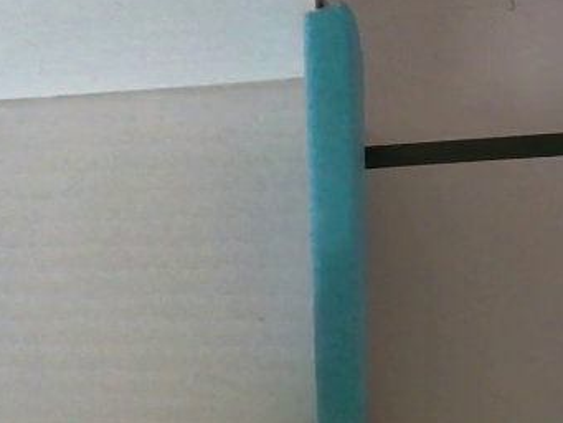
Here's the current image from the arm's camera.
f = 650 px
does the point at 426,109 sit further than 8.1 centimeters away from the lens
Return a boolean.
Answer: True
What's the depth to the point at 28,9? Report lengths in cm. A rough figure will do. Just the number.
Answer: 14
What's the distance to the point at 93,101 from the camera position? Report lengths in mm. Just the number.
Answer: 129
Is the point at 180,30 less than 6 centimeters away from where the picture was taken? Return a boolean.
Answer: False
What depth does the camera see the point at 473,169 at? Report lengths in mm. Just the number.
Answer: 112
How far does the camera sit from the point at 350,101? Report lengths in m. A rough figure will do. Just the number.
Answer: 0.07
